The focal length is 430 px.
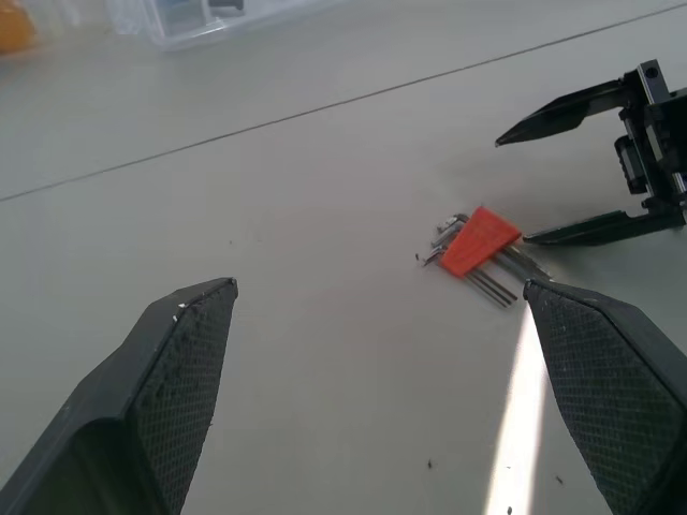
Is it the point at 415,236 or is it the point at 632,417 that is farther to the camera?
the point at 415,236

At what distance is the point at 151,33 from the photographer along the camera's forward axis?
385 millimetres

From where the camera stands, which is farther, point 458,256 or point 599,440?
point 458,256

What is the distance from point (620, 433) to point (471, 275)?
0.528ft

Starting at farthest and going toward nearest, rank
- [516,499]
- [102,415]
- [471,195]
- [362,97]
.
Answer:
1. [362,97]
2. [471,195]
3. [516,499]
4. [102,415]

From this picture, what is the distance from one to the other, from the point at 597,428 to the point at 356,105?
0.289 metres

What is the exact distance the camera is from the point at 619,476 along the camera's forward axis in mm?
68

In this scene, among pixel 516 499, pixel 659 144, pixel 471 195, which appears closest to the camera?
pixel 516 499

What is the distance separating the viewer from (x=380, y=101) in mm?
323

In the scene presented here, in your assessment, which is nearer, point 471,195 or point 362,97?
point 471,195

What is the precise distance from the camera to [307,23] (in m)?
0.412

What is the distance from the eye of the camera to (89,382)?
2.37 inches

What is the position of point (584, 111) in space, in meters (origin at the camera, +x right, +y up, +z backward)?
(0.133, 0.084, -0.235)

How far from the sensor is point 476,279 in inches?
8.83

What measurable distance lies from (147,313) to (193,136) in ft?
0.838

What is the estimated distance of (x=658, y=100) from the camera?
19.8 centimetres

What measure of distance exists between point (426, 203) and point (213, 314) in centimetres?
19.3

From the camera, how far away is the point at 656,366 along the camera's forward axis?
2.42 inches

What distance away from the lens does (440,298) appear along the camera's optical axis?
0.216 meters

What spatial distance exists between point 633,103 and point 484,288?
12.0 cm

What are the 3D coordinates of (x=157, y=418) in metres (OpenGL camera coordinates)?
(-0.027, -0.023, -0.061)

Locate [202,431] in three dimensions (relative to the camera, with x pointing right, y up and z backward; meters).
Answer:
(-0.026, -0.031, -0.076)
